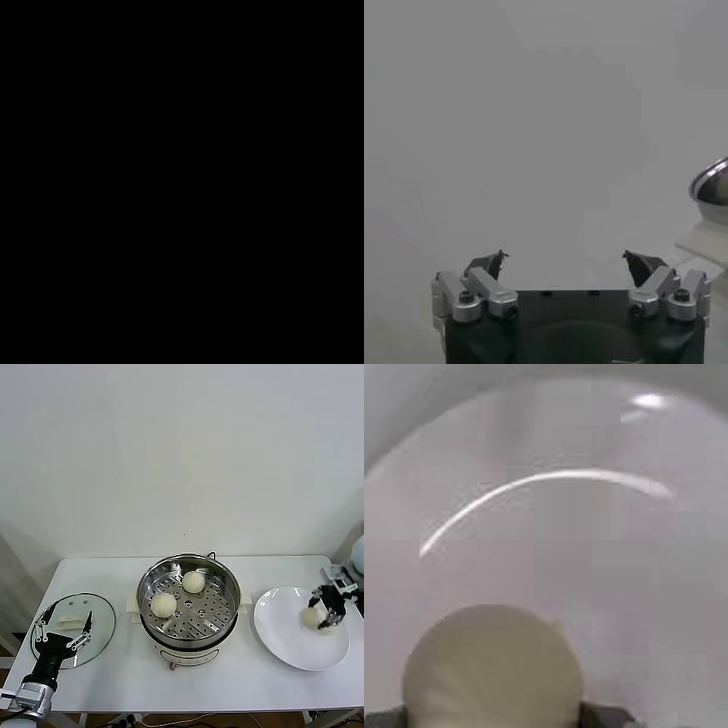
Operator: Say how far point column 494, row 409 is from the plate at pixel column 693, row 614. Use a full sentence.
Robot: Point column 494, row 409 and the plate at pixel column 693, row 614 sit about 16.2cm from each other.
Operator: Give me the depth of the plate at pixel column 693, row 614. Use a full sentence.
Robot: Relative to the camera, the plate at pixel column 693, row 614 sits at a depth of 35.2cm.
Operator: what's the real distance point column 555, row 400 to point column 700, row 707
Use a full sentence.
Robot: Point column 555, row 400 and point column 700, row 707 sit about 19.3cm from each other.
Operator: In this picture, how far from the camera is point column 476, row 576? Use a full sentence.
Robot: The camera sees point column 476, row 576 at a depth of 33.1cm.
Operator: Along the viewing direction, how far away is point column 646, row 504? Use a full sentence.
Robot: Point column 646, row 504 sits 34.7cm from the camera.
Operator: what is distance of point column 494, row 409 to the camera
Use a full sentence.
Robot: Relative to the camera, point column 494, row 409 sits at a depth of 31.9cm.
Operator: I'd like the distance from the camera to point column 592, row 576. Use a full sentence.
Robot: Seen from the camera, point column 592, row 576 lies at a depth of 34.4cm.
